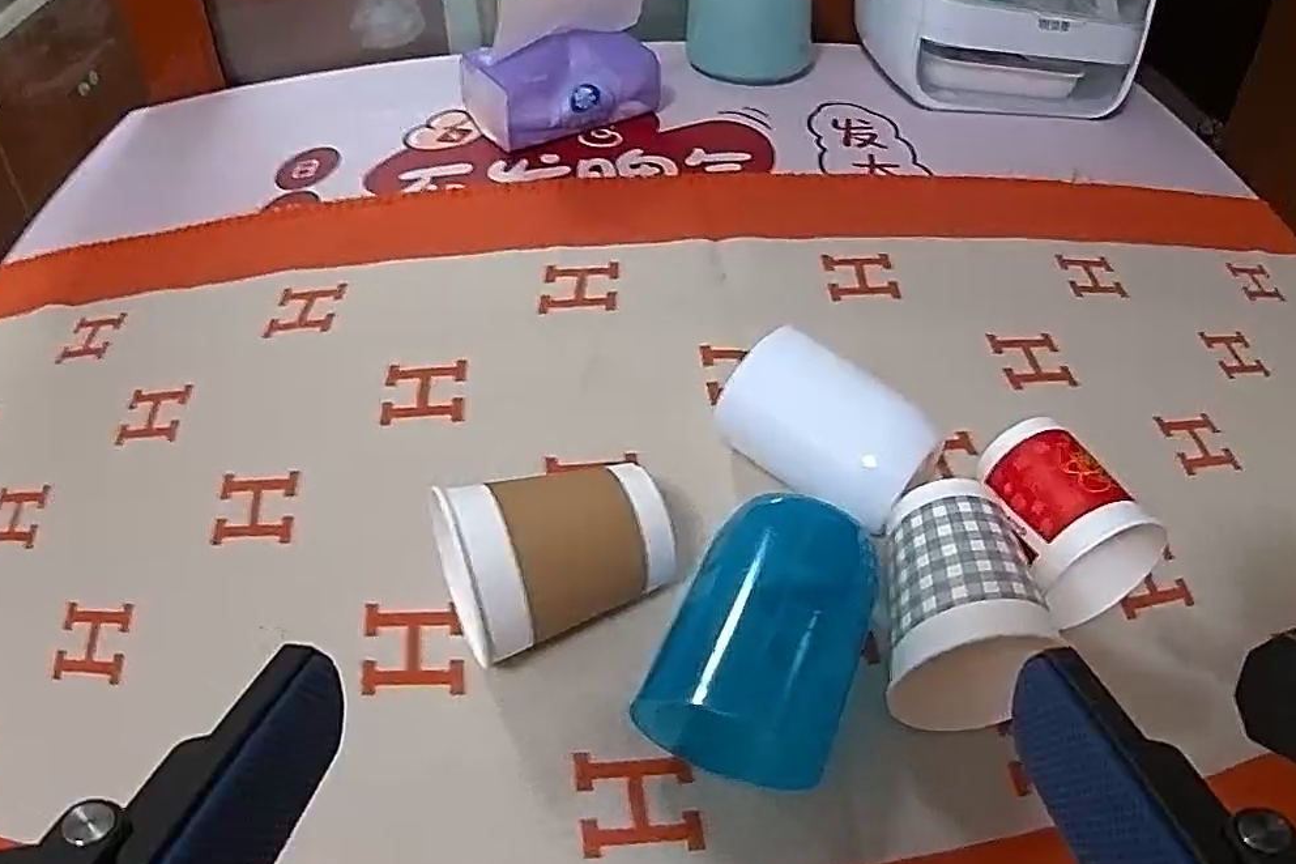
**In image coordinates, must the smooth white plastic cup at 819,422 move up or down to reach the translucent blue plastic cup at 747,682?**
down

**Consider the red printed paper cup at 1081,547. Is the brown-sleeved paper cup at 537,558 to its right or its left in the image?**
left

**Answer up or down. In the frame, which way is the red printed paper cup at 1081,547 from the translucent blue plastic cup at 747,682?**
up

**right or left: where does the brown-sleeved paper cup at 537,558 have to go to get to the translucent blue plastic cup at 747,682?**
right

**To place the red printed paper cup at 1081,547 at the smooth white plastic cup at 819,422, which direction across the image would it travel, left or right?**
left

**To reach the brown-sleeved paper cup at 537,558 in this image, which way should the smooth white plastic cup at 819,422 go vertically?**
down

